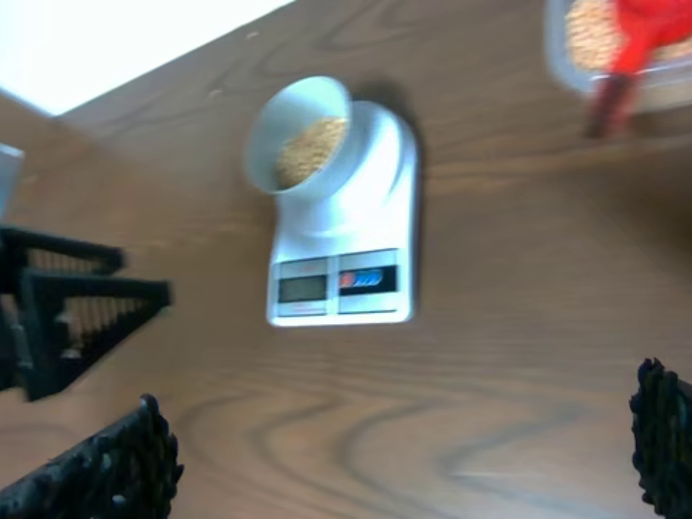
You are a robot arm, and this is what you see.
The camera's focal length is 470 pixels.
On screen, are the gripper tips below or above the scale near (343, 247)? below
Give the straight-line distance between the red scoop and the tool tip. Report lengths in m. 0.323 m
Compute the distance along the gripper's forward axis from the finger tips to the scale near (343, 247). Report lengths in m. 0.326 m
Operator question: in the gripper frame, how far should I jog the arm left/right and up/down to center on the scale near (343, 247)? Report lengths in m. left: 0.042 m, down: 0.100 m
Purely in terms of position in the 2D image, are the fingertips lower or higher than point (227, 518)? higher
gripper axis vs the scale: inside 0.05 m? no
